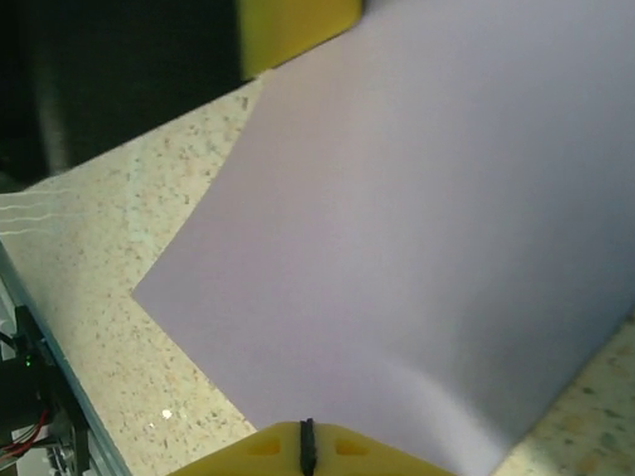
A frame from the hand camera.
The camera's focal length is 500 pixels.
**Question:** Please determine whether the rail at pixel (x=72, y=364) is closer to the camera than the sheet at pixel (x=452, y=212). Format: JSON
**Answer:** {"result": false}

